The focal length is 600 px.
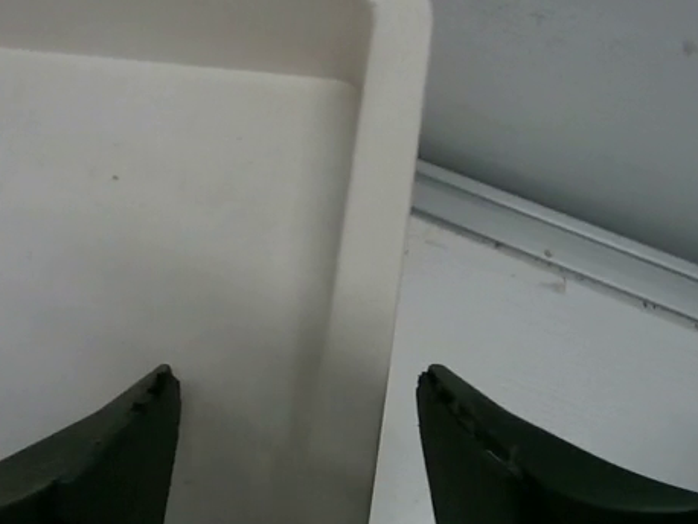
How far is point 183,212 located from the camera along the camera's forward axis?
162 millimetres

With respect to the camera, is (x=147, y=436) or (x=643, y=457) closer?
(x=147, y=436)

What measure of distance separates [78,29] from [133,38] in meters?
0.016

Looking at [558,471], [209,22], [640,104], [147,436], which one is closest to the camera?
[558,471]

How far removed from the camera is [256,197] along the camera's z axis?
16.3 centimetres

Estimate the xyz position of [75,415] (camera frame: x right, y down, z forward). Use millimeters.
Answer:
(-71, 40, 148)

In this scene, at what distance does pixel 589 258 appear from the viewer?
44.1 centimetres

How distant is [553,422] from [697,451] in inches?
3.46

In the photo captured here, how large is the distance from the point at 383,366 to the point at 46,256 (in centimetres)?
9.9

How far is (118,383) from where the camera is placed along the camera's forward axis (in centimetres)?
15.1

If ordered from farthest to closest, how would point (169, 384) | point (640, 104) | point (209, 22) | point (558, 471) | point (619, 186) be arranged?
point (619, 186), point (640, 104), point (209, 22), point (169, 384), point (558, 471)

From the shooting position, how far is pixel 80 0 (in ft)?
0.511

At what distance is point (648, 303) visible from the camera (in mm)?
427

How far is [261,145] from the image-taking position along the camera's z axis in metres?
0.167

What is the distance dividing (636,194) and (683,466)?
179 mm

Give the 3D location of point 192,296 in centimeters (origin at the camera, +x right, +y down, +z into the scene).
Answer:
(-4.2, 0.9, 15.6)

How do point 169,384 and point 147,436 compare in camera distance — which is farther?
point 169,384

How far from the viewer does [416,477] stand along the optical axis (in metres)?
0.372

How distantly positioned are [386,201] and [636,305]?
1.147 feet

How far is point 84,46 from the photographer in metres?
0.171

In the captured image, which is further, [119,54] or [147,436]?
[119,54]

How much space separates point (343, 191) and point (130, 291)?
0.063 metres

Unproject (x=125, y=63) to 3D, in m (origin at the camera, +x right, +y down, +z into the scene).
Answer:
(-0.066, -0.059, 0.174)
